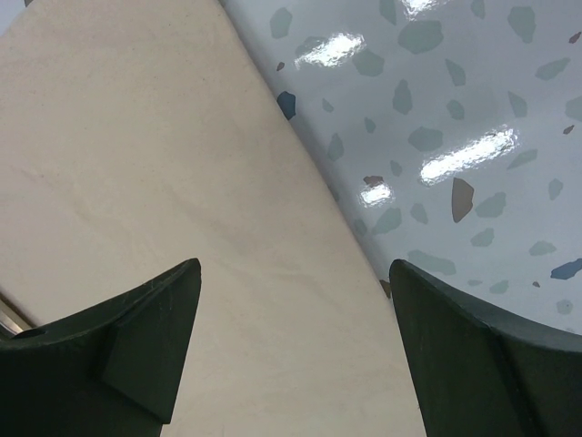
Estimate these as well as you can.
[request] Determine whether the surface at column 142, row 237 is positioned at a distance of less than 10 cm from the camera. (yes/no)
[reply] no
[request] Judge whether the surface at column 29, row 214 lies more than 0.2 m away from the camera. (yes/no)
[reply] yes
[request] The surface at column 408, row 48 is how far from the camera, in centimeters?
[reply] 17.4 cm
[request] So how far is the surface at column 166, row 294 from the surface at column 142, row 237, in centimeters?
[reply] 16.2 cm
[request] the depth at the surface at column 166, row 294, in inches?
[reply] 4.3 in
